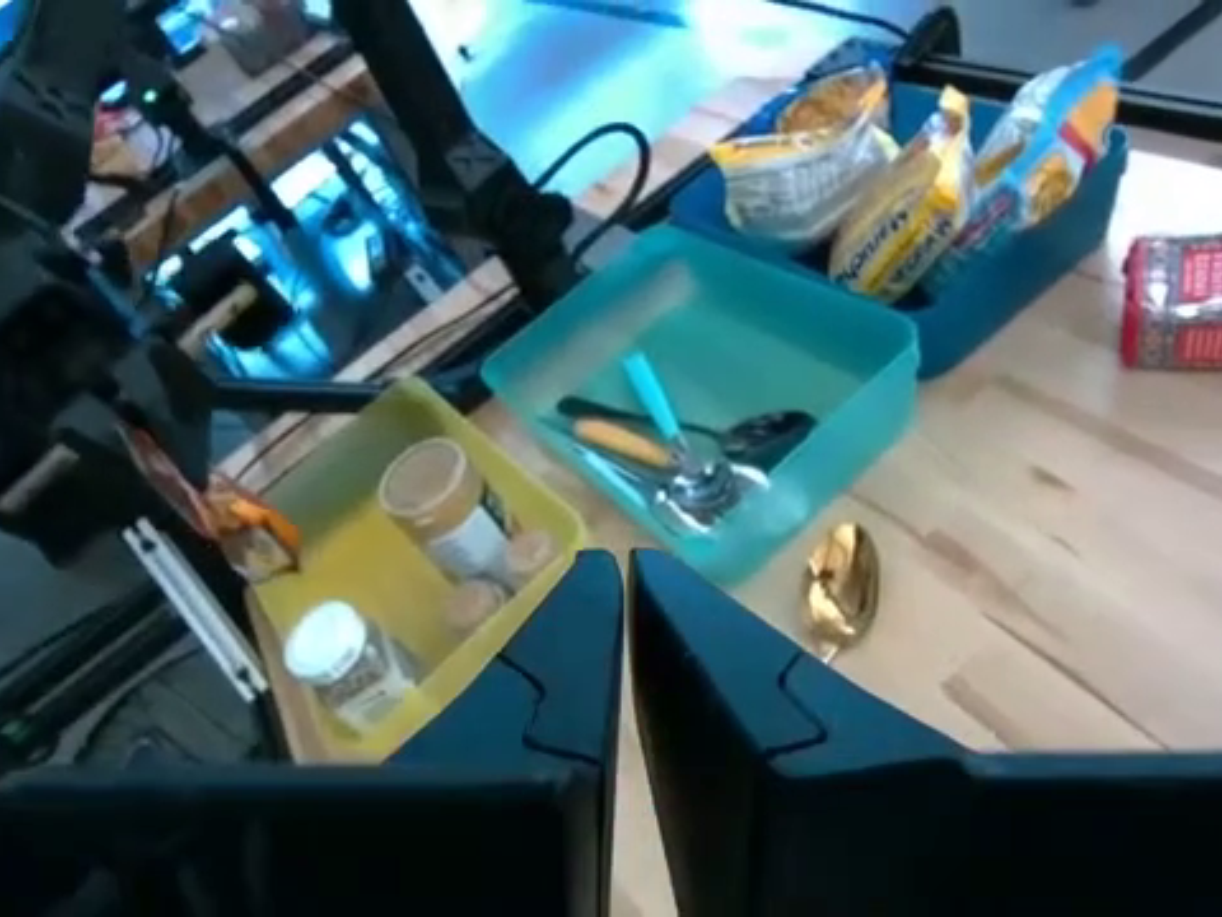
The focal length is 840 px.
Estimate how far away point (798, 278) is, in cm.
53.1
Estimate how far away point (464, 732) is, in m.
0.062
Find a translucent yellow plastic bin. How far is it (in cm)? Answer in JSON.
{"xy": [367, 569], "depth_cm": 62.7}
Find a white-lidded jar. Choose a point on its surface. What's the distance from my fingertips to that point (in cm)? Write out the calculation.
Where the fingertips would meet: pixel (635, 596), depth ≈ 10.9 cm
White-lidded jar: pixel (350, 661), depth ≈ 43.3 cm
Forward = object depth − fingertip depth = 43.3 − 10.9 = 32.4 cm
Right of the fingertips ≈ -11.7 cm
Down from the fingertips ≈ 8.9 cm
Straight-line distance = √(forward² + right² + down²) = √(32.4² + (-11.7)² + 8.9²) = 35.6 cm
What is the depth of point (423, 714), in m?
0.458
